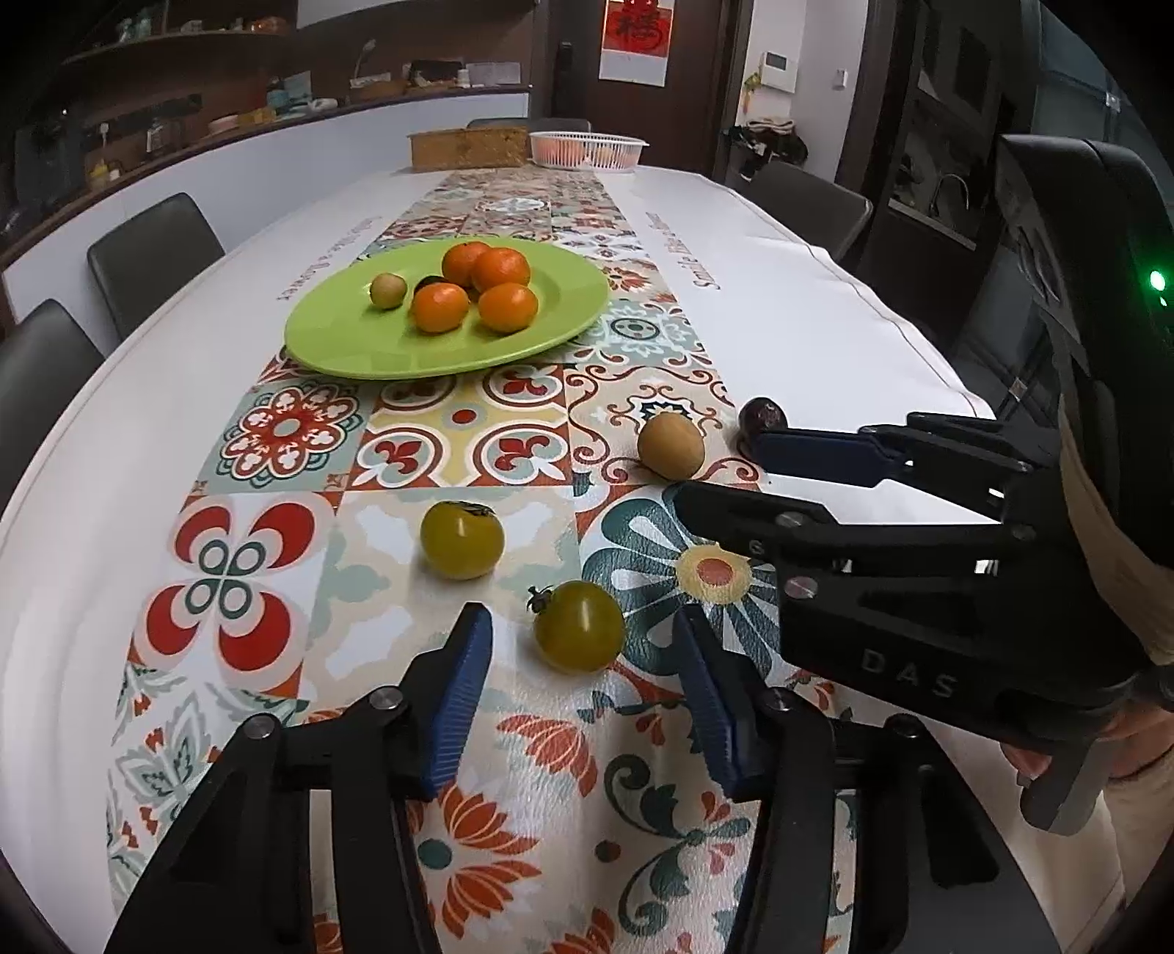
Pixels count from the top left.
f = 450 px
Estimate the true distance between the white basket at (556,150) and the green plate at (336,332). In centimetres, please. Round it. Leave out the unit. 79
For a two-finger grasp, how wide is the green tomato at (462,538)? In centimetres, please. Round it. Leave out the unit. 3
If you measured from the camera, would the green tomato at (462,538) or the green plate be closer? green tomato
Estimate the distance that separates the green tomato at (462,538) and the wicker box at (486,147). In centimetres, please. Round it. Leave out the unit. 99
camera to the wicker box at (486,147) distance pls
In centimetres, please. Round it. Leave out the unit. 74
